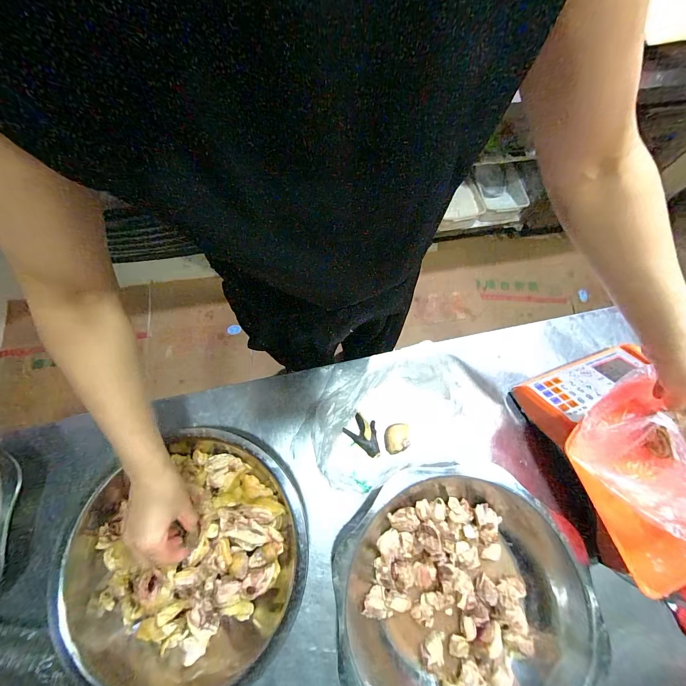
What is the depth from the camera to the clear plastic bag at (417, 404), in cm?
52.3
